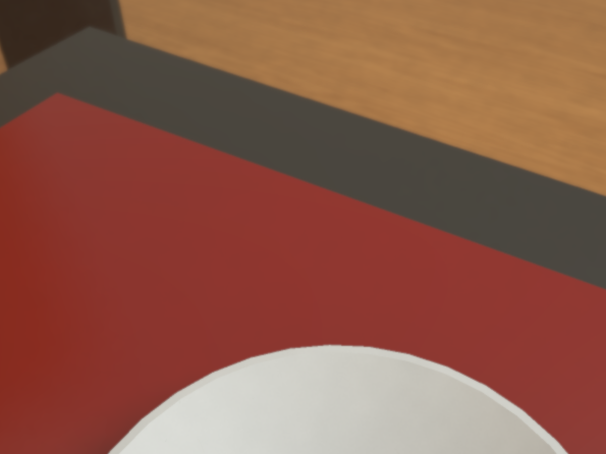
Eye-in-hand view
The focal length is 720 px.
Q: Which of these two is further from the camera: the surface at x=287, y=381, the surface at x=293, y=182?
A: surface at x=293, y=182
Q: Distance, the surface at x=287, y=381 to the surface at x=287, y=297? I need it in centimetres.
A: 6.1
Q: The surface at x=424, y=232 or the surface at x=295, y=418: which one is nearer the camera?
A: surface at x=295, y=418
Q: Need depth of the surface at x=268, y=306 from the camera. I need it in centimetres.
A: 30.4
